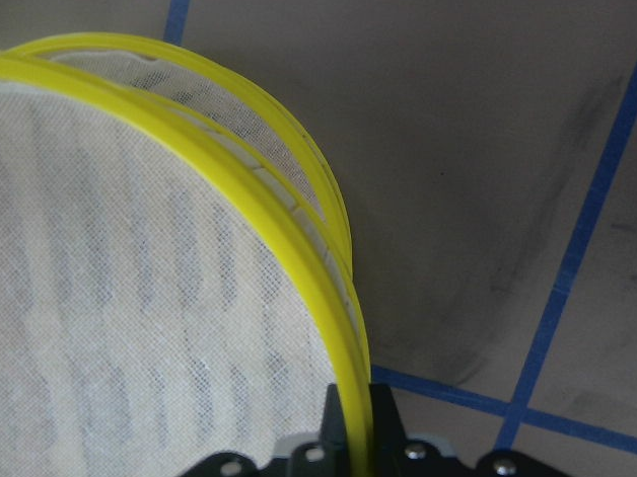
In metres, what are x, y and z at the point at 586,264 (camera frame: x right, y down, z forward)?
(0.147, 0.014, 0.255)

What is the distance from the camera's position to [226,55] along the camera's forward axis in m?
0.252

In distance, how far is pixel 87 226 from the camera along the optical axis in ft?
0.500

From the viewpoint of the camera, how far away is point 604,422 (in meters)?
0.269

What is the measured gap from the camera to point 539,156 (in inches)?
9.74

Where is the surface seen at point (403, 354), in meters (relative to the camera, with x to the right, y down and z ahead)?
(0.049, 0.068, 0.272)

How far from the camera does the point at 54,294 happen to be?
15.7 centimetres

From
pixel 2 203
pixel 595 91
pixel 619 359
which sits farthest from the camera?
pixel 619 359

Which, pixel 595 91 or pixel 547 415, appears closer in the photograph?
pixel 595 91

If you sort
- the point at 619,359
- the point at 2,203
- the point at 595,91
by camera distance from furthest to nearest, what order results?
the point at 619,359
the point at 595,91
the point at 2,203

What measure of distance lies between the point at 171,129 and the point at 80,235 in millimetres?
62

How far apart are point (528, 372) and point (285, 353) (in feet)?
0.586

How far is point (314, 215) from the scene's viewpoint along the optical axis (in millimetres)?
147

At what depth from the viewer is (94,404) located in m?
0.165

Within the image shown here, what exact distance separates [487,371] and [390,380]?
0.056 m

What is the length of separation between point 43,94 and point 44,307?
69mm

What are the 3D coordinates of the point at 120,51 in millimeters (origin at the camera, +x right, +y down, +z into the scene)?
(-73, -69, 173)

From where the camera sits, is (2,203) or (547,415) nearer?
(2,203)

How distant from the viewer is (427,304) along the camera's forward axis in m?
0.266

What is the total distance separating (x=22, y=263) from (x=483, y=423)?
0.250 m

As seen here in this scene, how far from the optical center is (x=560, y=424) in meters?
0.272

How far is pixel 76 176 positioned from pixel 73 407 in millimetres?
82

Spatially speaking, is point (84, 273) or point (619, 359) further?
point (619, 359)
